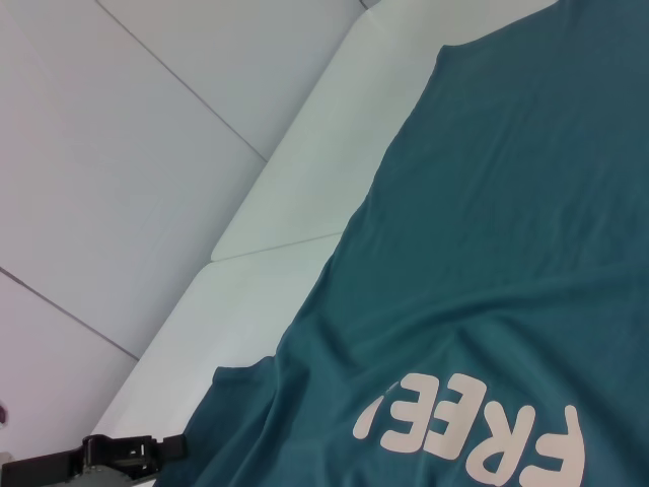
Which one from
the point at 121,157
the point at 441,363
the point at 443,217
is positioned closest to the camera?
the point at 441,363

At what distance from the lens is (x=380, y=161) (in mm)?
705

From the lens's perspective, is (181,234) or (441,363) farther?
(181,234)

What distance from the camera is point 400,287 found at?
20.28 inches

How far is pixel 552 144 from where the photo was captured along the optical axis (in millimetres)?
492

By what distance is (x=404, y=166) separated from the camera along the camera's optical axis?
2.145 feet

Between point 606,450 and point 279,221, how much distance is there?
1.881 feet

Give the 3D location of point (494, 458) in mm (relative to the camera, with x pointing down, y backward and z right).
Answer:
(117, -342, 91)

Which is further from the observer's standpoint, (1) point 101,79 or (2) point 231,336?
(1) point 101,79

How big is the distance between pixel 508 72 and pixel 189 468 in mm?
491

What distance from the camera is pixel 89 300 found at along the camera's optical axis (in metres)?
0.865

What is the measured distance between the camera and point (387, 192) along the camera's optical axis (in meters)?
0.644

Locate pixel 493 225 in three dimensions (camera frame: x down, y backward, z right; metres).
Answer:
(-0.016, -0.478, 0.126)

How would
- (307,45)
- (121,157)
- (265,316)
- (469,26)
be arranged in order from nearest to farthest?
(265,316), (469,26), (121,157), (307,45)

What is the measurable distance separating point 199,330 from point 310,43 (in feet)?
1.931

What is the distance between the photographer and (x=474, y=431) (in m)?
0.363

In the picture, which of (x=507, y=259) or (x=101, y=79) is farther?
(x=101, y=79)

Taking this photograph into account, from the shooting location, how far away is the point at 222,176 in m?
0.991

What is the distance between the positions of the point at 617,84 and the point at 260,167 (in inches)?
25.51

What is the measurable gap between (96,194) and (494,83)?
0.562m

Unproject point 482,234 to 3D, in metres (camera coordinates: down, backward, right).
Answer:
(-0.009, -0.481, 0.119)

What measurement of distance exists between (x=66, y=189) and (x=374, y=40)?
545 mm

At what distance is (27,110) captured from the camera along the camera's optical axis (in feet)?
2.720
